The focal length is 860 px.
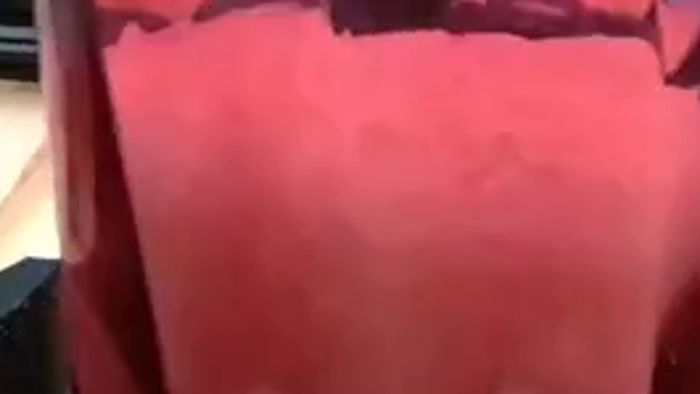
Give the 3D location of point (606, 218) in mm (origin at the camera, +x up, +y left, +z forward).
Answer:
(-2, -20, 68)

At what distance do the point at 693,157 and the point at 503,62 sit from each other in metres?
0.018

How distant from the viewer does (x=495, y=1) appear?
0.061 metres

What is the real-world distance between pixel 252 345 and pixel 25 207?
343 millimetres

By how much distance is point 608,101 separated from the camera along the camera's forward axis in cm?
6.5

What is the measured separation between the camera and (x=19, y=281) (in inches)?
3.70

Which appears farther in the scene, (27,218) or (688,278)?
(27,218)

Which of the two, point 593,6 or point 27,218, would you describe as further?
point 27,218

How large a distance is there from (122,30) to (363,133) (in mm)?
19

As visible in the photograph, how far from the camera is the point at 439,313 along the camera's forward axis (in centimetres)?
7.0

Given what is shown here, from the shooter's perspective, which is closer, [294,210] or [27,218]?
[294,210]

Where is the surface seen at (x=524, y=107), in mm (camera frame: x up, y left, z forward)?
(7, -13, 64)

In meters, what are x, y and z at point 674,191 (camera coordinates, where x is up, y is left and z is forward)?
(0.001, -0.025, 0.068)

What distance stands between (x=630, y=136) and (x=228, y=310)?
35 mm

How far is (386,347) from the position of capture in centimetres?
7.1

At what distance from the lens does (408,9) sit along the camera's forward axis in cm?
6.1

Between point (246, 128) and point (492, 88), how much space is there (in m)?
0.019

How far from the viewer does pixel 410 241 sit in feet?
0.219

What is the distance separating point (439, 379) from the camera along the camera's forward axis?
7.2 cm

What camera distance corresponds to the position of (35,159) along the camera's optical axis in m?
0.411

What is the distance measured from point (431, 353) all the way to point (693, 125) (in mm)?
27
